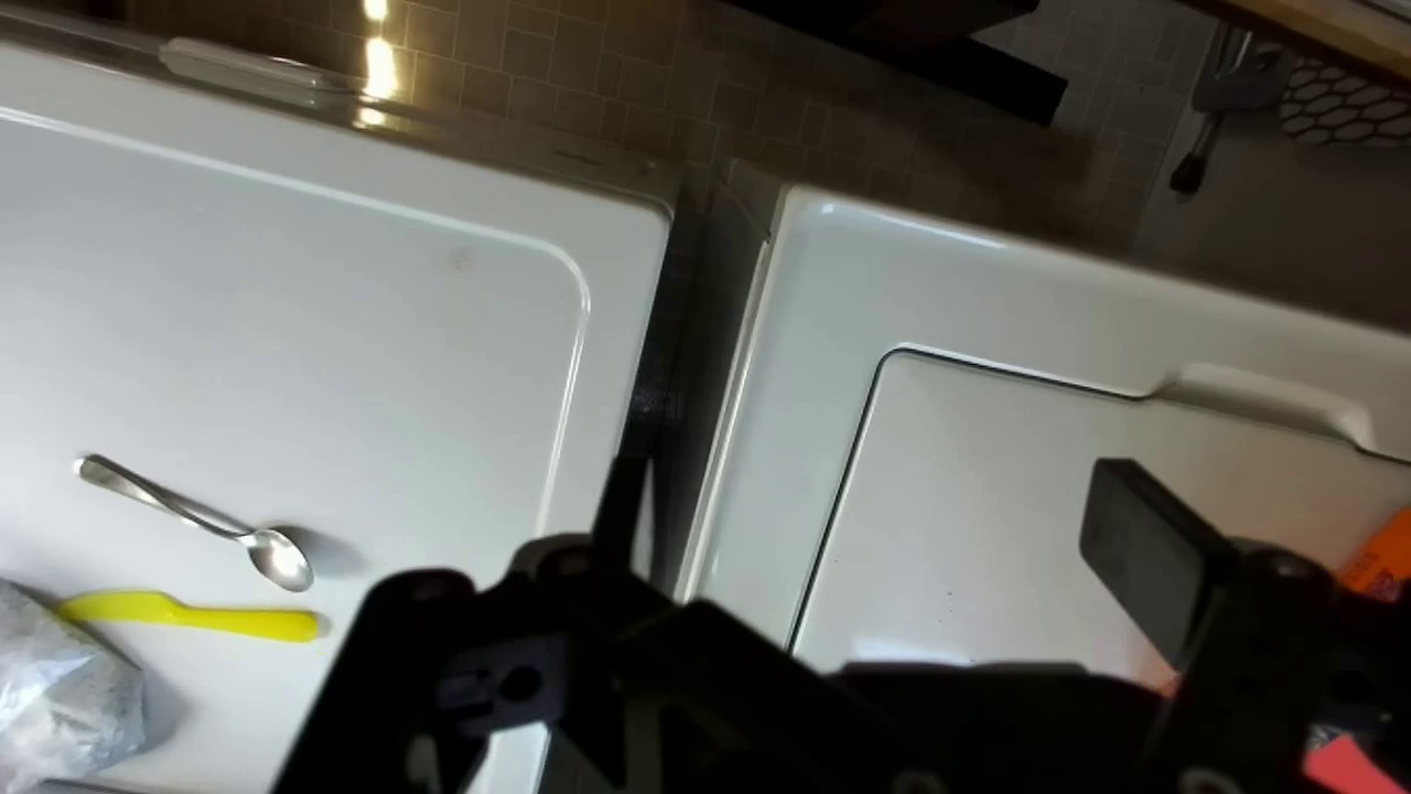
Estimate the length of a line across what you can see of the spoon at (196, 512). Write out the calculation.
Real size ≈ 15.9 cm
Endpoints: (89, 455), (313, 576)
Size in the image = sqrt((313 - 89)^2 + (576 - 455)^2) = 255 px
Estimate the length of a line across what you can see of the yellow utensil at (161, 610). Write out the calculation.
Real size ≈ 16.9 cm
Endpoints: (64, 601), (316, 625)
Size in the image = sqrt((316 - 64)^2 + (625 - 601)^2) = 253 px
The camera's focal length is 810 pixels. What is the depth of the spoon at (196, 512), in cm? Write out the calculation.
Depth = focal length * real size / size in the image = 810 * 15.9 / 255 = 50.5 cm
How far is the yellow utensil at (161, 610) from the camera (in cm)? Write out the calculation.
Depth = focal length * real size / size in the image = 810 * 16.9 / 253 = 54.1 cm
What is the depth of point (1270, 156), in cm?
110.9
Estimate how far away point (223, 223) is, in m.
0.474
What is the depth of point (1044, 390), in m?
0.524
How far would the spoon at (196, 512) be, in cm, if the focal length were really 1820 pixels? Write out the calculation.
Depth = focal length * real size / size in the image = 1820 * 15.9 / 255 = 113.5 cm
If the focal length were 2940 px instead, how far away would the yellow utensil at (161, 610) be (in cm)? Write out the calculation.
Depth = focal length * real size / size in the image = 2940 * 16.9 / 253 = 196.4 cm
